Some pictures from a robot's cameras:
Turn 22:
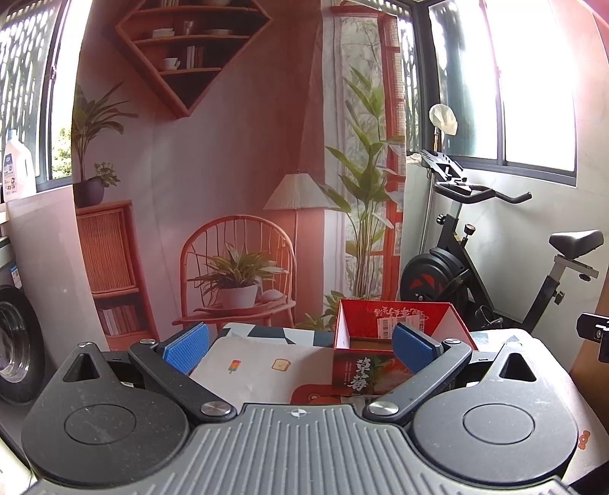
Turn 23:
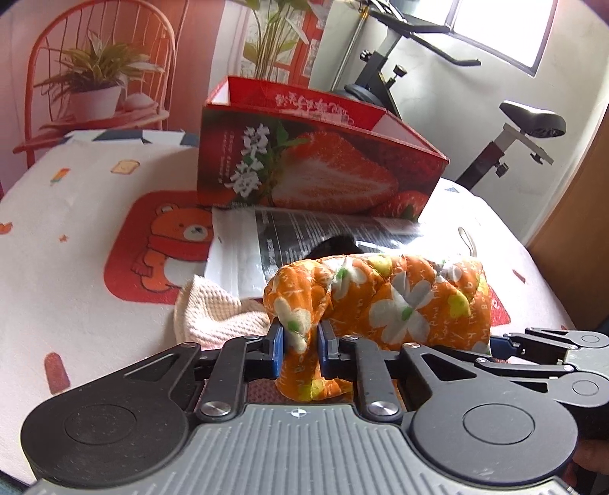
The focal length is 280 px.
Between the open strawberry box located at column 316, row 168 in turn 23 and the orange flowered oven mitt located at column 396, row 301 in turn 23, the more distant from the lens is the open strawberry box.
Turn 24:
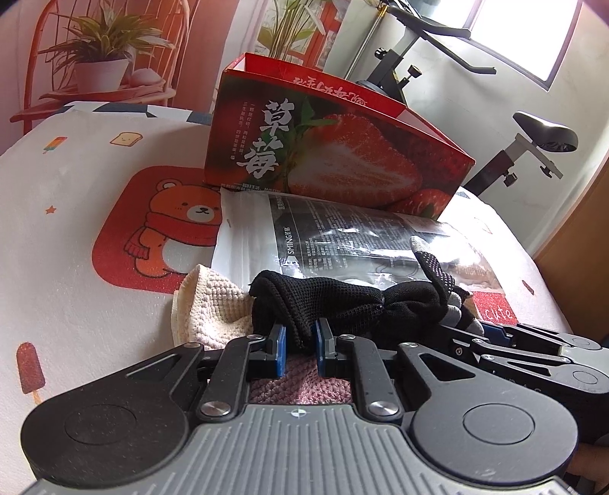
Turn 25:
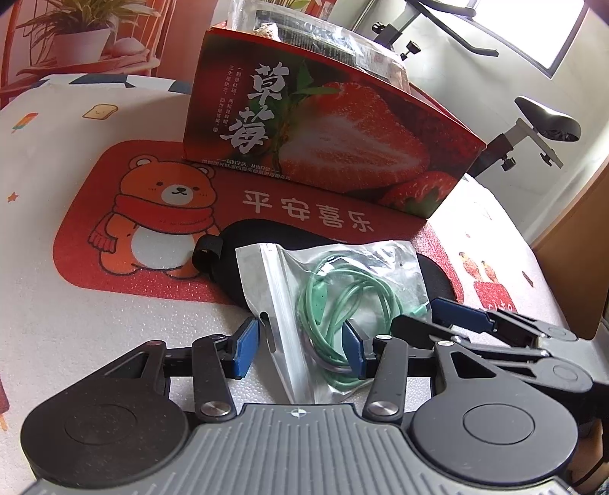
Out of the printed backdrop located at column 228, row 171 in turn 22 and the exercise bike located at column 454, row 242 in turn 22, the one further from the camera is the exercise bike.
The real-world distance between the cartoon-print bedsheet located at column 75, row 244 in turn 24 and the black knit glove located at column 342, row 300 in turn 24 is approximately 8.7 in.
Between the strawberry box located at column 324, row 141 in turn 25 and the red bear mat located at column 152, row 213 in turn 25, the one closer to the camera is the red bear mat.
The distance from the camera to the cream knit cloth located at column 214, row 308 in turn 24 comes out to 6.0 in.
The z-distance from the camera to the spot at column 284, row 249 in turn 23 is 10.3 in.
